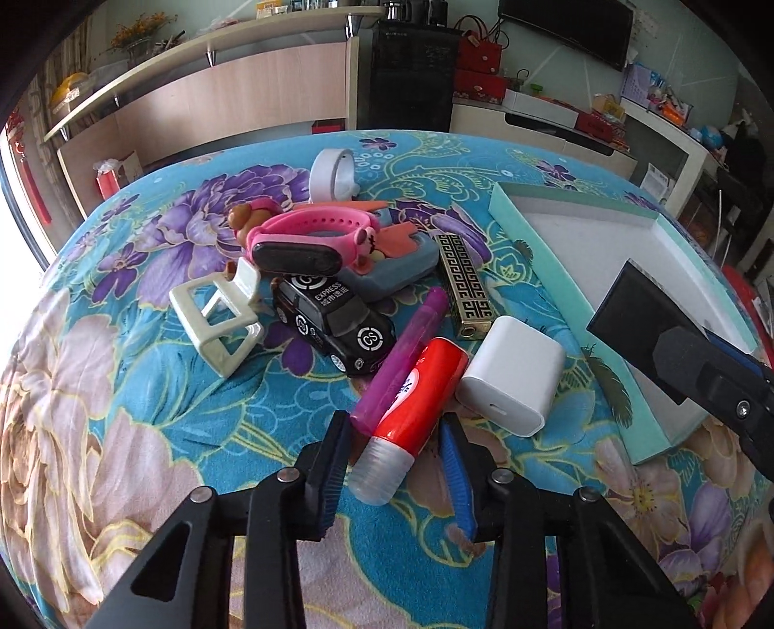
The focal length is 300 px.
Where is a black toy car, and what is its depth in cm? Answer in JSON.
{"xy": [326, 313], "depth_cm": 13.0}
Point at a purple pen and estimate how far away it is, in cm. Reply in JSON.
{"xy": [423, 326], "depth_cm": 14.2}
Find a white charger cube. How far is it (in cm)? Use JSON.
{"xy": [509, 383], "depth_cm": 11.6}
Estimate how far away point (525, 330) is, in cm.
13.1
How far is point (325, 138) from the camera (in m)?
0.318
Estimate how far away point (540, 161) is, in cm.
33.4
